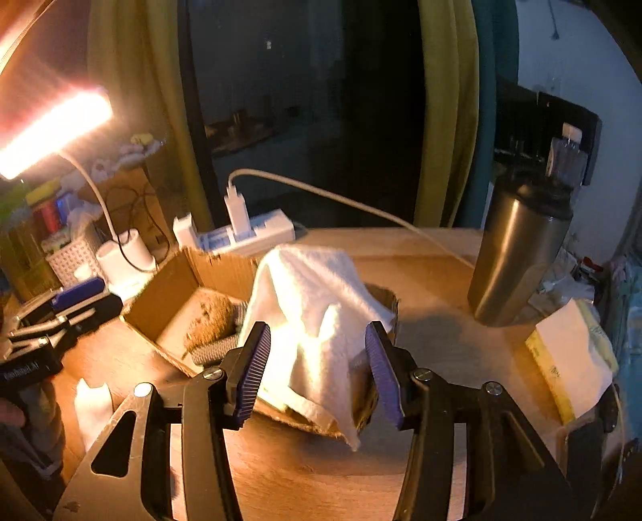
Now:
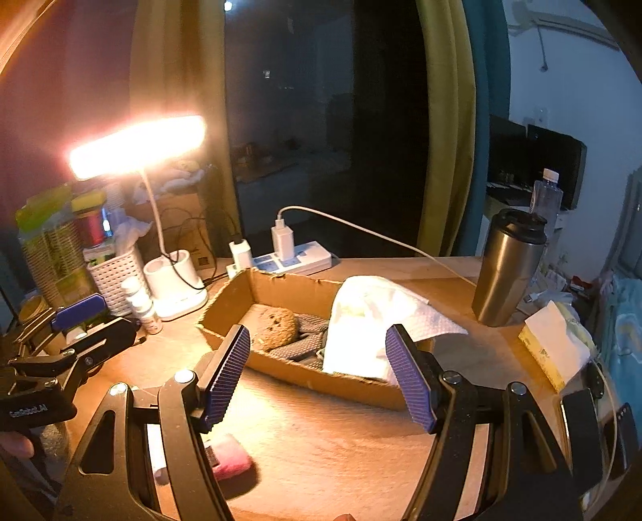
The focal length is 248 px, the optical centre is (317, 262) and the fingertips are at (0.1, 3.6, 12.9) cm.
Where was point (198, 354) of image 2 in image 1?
[140, 348]
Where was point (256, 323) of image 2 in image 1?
[192, 313]
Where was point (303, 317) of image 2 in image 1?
[243, 305]
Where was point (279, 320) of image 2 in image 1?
[209, 310]
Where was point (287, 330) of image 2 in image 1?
[216, 323]
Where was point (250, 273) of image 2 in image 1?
[188, 253]
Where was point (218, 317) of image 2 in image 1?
[149, 307]
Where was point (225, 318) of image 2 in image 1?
[159, 307]
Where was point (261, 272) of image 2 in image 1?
[198, 252]
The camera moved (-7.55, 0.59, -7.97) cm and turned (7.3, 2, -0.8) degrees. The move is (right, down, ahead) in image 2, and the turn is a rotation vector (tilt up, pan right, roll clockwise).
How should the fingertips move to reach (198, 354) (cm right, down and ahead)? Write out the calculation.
Match in image 1: (140, 348)
Lens distortion: too large to triangulate
Depth by eye ≈ 30.3 cm
Right of the camera ≈ -16.7 cm
Down from the camera ≈ 13.0 cm
From the fingertips = (right, down, depth) - fingertips = (-16.7, 13.0, 30.3) - (0.1, 3.6, 12.9) = (-16.8, 9.4, 17.4) cm
If I closed now, would that point be between the fingertips? no
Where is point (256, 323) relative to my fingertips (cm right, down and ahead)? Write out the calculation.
Match in image 1: (192, 313)
Lens distortion: too large to triangulate
Depth by eye ≈ 34.5 cm
Right of the camera ≈ -8.9 cm
Down from the camera ≈ 9.0 cm
From the fingertips = (right, down, depth) - fingertips = (-8.9, 9.0, 34.5) - (0.1, 3.6, 12.9) = (-9.0, 5.4, 21.6) cm
If I closed now, would that point be between the fingertips? no
